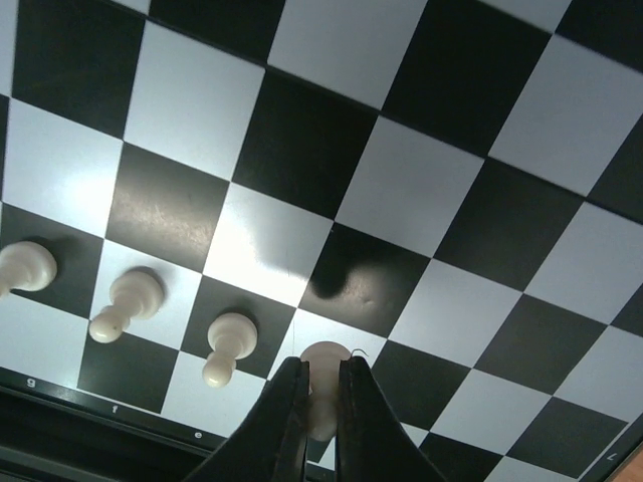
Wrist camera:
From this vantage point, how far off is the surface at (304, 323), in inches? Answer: The surface at (304, 323) sits about 5.1 in away.
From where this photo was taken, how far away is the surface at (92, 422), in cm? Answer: Somewhere near 19.1 cm.
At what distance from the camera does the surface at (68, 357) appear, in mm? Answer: 138 mm.
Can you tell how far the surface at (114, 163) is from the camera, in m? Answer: Around 0.112 m.
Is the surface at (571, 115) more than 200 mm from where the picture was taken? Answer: No
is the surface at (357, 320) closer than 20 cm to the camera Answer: Yes
